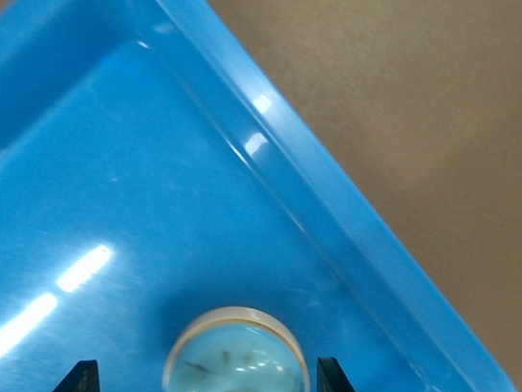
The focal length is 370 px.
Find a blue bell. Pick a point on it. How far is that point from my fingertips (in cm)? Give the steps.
Where the fingertips would meet: pixel (208, 365), depth ≈ 16.4 cm
Blue bell: pixel (234, 375), depth ≈ 13.8 cm
Ahead = object depth - fingertip depth = 13.8 - 16.4 = -2.6 cm
Right of the fingertips ≈ 1.2 cm
Down from the fingertips ≈ -0.6 cm
Total distance = √(ahead² + right² + down²) = √((-2.6)² + 1.2² + (-0.6)²) = 2.9 cm
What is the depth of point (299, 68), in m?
0.16
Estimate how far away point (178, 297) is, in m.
0.17
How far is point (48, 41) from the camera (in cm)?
14.7
